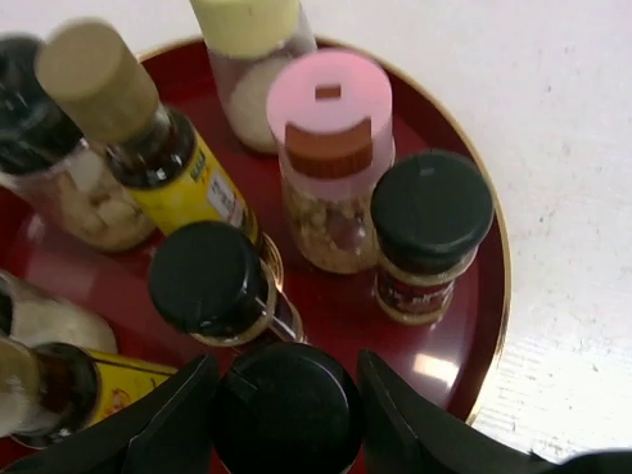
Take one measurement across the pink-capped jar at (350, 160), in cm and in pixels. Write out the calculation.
True size ≈ 4.5 cm
Edge pixels: (280, 164), (393, 158)
Apparent size = sqrt((393 - 280)^2 + (164 - 158)^2) = 113 px
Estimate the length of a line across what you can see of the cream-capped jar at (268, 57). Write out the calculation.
True size ≈ 5.4 cm
Edge pixels: (213, 74), (315, 43)
Apparent size = sqrt((315 - 213)^2 + (74 - 43)^2) = 107 px
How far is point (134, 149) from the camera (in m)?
0.175
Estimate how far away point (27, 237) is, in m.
0.316
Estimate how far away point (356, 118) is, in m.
0.180
